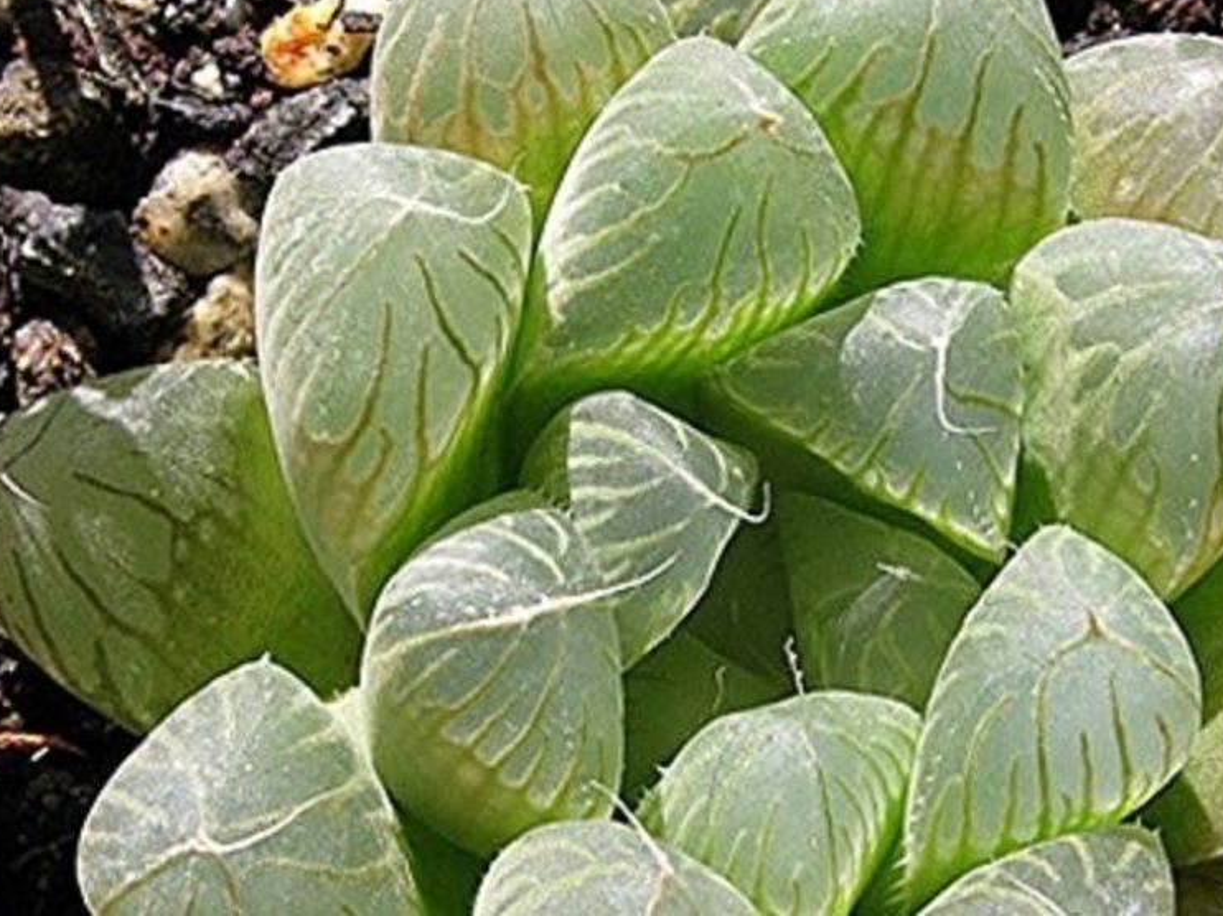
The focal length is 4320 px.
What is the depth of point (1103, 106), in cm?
20.5
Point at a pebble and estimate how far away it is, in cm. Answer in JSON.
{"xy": [89, 262], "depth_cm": 22.6}
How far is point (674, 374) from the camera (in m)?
0.19
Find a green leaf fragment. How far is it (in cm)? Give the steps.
Location: (388, 341)
Edge pixels: (361, 615), (404, 147)
Apparent size = √((404 − 361)² + (615 − 147)²) = 470 px
Real size ≈ 2.0 cm
Depth = focal length × real size ÷ apparent size = 4320 × 2.0 ÷ 470 = 18.4 cm
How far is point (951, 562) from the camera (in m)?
0.19
